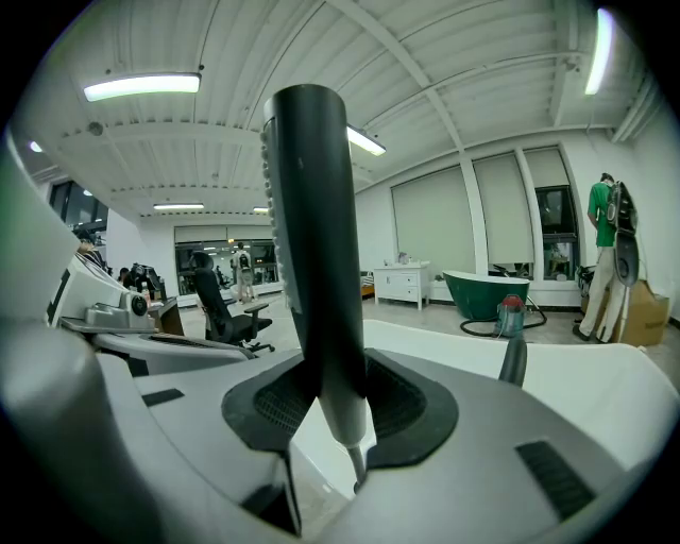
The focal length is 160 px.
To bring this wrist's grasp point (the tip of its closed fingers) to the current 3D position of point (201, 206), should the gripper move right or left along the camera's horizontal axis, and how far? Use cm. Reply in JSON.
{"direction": "left", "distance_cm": 323.7}

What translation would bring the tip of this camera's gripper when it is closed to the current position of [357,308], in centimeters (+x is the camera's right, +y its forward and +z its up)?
(1.4, -3.3, 3.5)

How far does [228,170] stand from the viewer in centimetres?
239.5

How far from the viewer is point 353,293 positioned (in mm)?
71

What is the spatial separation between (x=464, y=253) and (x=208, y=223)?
264.38 inches

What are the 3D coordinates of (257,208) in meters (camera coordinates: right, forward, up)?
(-2.187, 3.715, 1.584)

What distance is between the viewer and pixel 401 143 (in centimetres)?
226.4

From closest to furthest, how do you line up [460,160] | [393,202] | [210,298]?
[210,298], [460,160], [393,202]

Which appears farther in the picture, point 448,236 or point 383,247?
point 383,247

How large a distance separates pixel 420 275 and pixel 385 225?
1.53m

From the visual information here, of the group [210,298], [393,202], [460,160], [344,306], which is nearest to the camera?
[344,306]

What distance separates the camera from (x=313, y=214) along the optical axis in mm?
64

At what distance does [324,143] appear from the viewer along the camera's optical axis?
6.1 centimetres

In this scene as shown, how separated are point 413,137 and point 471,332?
9.773ft

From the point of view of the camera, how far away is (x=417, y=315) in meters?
2.43

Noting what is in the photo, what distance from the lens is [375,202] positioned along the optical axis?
365.7 cm

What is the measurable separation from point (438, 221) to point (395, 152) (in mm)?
1532

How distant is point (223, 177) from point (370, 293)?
4.14 m

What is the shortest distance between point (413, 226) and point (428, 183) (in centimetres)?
93.7

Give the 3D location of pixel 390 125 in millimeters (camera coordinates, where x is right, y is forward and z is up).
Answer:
(710, 1847, 2136)

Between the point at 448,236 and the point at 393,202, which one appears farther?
the point at 393,202

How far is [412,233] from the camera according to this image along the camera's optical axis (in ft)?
10.34

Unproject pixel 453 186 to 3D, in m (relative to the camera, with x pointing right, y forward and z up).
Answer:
(2.030, 2.408, 1.537)

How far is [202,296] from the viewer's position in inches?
43.00

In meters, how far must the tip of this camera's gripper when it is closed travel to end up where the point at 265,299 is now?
5.32

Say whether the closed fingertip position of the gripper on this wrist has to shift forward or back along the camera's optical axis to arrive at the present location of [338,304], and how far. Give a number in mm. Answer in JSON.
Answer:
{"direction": "back", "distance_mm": 38}

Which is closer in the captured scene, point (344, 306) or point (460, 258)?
point (344, 306)
